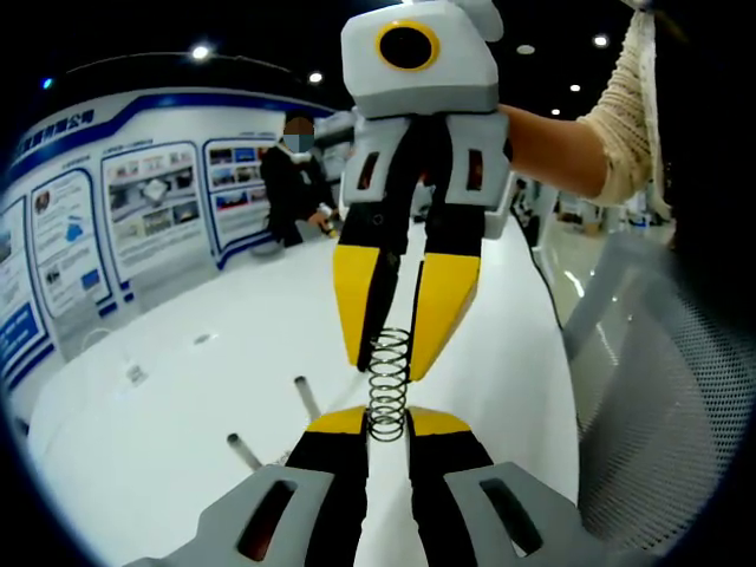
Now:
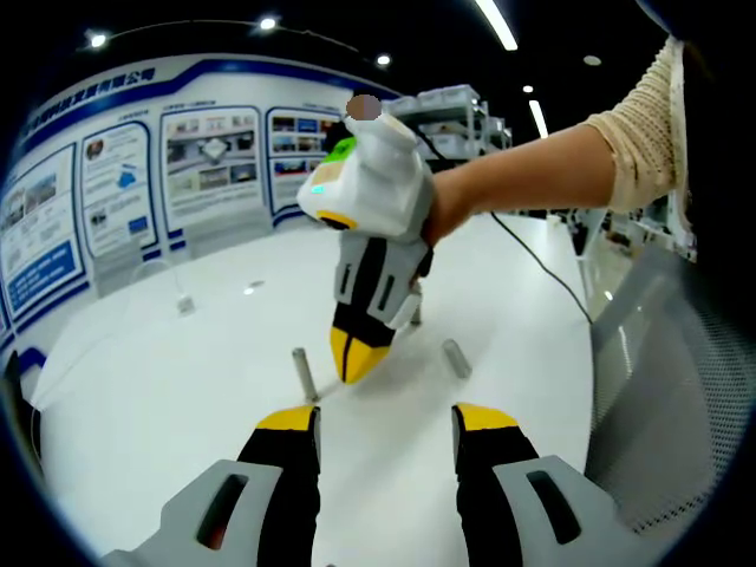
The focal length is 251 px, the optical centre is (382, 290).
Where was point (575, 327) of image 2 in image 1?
[546, 334]
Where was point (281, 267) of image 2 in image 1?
[226, 315]
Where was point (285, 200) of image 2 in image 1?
[229, 235]
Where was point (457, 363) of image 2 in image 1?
hidden
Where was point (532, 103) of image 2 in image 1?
hidden
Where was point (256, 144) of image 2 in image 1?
[196, 180]
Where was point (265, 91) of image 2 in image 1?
[200, 124]
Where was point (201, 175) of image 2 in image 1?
[145, 219]
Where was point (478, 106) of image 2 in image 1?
hidden
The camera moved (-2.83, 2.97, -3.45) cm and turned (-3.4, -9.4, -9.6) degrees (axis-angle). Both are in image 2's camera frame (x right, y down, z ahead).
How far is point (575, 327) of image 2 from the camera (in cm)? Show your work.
Same point in image 1: (546, 334)
Lens distortion: too large to triangulate
Depth by eye ≈ 29.0 cm
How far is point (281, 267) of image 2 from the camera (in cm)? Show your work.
Same point in image 1: (226, 315)
Lens distortion: too large to triangulate
Depth by eye ≈ 59.9 cm
